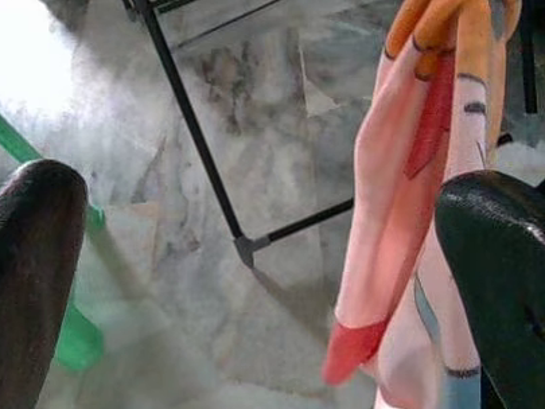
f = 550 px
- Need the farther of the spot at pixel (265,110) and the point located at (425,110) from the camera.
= spot at pixel (265,110)
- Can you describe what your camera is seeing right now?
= A pink and orange printed cloth hangs down between my gripper's two dark fingers, above a grey marbled floor with a black metal frame and something green on the left.
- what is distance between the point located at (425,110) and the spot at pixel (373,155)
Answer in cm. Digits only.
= 3.4
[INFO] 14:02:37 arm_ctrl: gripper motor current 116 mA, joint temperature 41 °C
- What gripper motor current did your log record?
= 116 mA
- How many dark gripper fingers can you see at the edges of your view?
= Two
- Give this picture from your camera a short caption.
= Colourful cloth hanging near a black frame
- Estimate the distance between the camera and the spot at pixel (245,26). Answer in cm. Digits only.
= 119.9
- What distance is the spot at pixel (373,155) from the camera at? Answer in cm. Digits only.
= 24.6
